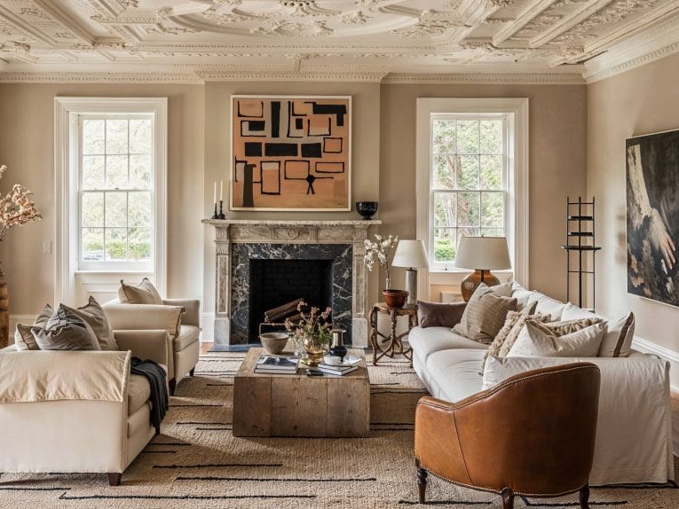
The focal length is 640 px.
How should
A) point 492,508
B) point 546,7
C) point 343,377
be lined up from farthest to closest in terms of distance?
1. point 546,7
2. point 343,377
3. point 492,508

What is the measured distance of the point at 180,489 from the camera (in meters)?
3.08

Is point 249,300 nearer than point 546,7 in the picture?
No

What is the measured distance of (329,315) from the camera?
6.77 m

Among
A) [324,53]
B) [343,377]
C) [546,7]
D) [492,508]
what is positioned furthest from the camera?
[324,53]

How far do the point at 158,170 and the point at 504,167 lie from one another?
12.1 ft

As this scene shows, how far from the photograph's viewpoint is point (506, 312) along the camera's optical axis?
15.9 feet

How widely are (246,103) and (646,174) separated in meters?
3.81

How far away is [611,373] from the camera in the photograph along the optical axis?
3149 mm

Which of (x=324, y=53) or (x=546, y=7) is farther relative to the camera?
(x=324, y=53)

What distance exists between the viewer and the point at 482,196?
690 centimetres

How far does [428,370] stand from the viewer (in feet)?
14.6

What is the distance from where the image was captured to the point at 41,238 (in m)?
6.64

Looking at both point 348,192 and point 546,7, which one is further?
point 348,192

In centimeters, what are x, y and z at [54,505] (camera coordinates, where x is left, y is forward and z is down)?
(131, 288, 115)

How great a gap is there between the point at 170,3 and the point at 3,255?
3542 millimetres

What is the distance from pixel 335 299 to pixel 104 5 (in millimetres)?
3541

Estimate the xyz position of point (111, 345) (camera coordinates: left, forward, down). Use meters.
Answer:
(1.45, 3.99, 0.58)

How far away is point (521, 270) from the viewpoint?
680 cm

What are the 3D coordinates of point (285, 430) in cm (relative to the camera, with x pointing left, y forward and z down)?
(33, 386, 107)

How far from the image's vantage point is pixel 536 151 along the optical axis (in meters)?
6.77

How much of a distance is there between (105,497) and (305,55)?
435 cm

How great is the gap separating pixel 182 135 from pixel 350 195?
189 centimetres
